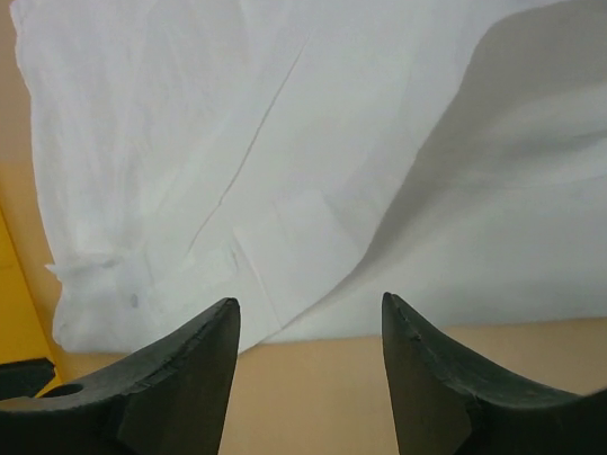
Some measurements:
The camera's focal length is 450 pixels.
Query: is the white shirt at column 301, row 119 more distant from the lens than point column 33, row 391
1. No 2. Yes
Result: 1.
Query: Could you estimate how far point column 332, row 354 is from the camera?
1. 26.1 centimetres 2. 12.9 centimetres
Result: 1.
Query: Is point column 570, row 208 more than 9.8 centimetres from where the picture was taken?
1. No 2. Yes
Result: 2.
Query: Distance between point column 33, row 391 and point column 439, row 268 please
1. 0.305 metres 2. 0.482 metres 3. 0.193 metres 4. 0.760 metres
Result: 1.
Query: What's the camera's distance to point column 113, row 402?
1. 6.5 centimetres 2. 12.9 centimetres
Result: 1.
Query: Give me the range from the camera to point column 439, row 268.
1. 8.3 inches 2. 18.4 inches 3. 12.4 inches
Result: 1.
